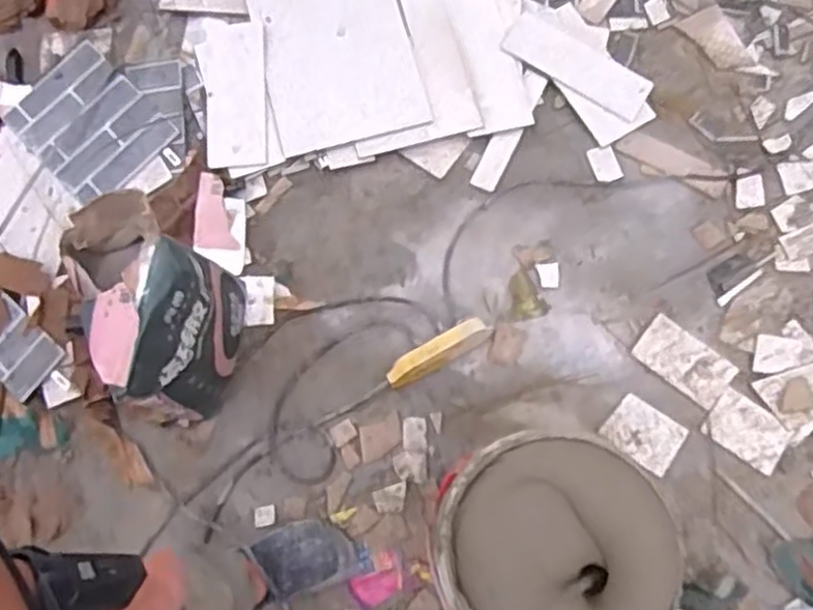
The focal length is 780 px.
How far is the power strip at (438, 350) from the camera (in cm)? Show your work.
Edge pixels: (386, 382), (485, 323)
Real size ≈ 21.0 cm
Size in the image = √((485 - 386)² + (382 - 323)²) = 115 px
Distance = focal length × real size / size in the image = 780 × 21.0 / 115 = 142.4 cm
